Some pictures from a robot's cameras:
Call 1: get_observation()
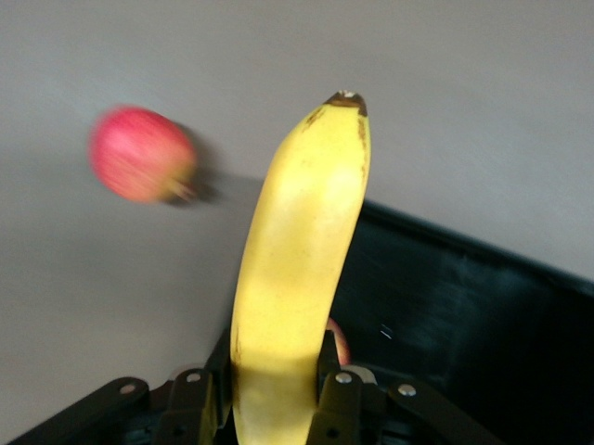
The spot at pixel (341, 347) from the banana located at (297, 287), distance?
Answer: About 27.4 cm
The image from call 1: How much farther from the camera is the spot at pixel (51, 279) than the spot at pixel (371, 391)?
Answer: About 23.4 cm
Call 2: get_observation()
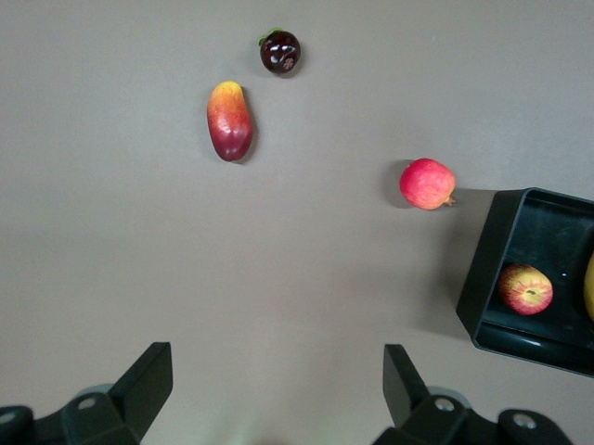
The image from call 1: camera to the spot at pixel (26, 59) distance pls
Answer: About 32.2 cm
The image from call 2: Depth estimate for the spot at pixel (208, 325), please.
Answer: About 66.0 cm
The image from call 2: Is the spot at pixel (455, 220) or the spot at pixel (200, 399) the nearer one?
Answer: The spot at pixel (455, 220)
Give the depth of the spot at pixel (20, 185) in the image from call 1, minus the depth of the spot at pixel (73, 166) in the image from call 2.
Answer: -28.9 cm
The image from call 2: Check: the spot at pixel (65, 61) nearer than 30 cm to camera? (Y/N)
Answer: N
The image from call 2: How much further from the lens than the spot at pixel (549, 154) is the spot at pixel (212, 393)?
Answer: About 11.7 cm
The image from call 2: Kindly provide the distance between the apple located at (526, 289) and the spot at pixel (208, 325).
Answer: About 52.8 cm
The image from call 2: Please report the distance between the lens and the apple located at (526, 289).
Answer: About 53.2 cm
